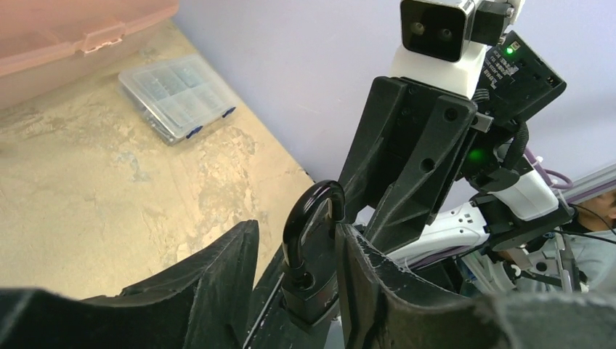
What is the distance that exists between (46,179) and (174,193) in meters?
0.159

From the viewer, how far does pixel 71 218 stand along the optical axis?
0.370 metres

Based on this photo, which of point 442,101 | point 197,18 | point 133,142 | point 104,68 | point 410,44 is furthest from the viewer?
point 197,18

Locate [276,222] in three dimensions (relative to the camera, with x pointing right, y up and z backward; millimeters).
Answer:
(-73, -89, -623)

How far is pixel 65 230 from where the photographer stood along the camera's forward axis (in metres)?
0.359

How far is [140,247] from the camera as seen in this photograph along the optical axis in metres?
0.411

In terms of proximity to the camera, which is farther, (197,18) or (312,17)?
(197,18)

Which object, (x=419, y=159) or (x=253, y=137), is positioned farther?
(x=253, y=137)

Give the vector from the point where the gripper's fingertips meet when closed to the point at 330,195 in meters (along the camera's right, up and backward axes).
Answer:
(0.017, 0.015, -0.005)

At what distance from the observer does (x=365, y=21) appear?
63.6 centimetres

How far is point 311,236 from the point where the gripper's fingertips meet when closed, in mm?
28

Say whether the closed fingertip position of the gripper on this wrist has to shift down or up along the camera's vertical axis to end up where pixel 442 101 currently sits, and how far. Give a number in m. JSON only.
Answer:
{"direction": "up", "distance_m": 0.070}

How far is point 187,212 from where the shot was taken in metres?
0.489

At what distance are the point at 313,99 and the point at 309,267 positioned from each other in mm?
628

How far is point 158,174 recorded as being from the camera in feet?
1.595

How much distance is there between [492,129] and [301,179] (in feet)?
1.730

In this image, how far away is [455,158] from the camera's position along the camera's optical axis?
21.1 centimetres

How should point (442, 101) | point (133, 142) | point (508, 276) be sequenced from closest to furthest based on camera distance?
1. point (442, 101)
2. point (133, 142)
3. point (508, 276)

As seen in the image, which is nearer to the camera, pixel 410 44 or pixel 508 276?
pixel 410 44

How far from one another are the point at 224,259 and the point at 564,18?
27.66 inches

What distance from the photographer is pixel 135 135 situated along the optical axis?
49.2 centimetres

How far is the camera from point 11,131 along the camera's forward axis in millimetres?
371

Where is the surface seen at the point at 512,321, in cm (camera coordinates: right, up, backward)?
(2.1, -1.5, -3.2)

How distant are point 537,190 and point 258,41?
62.6 cm

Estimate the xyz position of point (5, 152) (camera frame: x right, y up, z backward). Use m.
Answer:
(-0.355, 0.029, -0.357)

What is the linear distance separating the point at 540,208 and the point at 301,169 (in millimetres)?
503

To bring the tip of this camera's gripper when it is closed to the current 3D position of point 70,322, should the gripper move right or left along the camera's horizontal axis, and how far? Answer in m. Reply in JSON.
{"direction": "left", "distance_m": 0.020}
